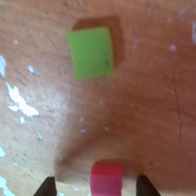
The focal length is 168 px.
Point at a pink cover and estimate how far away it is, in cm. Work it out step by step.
Location: (106, 183)
Edges: (90, 181), (122, 182)
Size in pixels = sqrt((122 - 90)^2 + (182 - 181)^2) = 32 px
Actual size: about 1.7 cm
Depth = focal length * actual size / size in pixels = 168 * 1.7 / 32 = 8.9 cm
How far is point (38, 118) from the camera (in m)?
0.09
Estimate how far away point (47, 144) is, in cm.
9.5
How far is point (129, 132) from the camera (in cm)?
8.6
